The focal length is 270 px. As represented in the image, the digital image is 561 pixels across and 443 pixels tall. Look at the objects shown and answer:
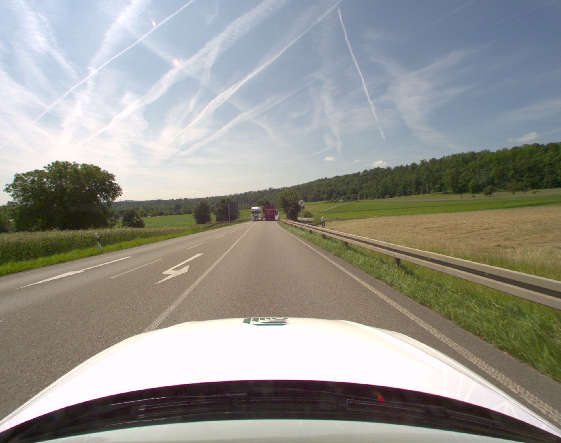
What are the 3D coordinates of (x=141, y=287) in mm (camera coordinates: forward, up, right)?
(5772, -1410, -3006)

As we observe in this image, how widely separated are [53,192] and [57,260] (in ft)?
180

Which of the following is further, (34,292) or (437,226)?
(437,226)

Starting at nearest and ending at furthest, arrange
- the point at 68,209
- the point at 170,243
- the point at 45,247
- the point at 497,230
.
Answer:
the point at 45,247, the point at 170,243, the point at 497,230, the point at 68,209

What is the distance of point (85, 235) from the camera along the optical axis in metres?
14.7

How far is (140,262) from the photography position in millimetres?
9274

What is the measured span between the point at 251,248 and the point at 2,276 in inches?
331

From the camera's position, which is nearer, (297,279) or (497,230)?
(297,279)

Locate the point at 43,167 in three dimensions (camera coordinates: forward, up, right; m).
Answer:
(50.76, 10.57, -46.93)

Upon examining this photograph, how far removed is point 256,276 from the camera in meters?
6.64

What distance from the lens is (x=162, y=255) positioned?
11.0 metres

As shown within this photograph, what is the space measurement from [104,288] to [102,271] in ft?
7.79

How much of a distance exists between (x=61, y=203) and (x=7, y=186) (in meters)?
9.57

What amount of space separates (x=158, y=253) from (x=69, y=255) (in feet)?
12.2

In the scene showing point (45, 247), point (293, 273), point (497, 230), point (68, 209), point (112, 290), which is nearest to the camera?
point (112, 290)

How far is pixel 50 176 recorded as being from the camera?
47.4 meters

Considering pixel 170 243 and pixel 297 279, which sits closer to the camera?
pixel 297 279

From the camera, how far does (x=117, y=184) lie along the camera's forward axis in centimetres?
5465

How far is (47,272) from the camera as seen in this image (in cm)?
812

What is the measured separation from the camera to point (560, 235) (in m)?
31.3

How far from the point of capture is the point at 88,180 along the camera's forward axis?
51.7 meters

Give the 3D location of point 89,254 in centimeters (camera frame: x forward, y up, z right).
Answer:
(1184, -146, -865)

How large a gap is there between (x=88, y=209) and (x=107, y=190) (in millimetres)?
5805
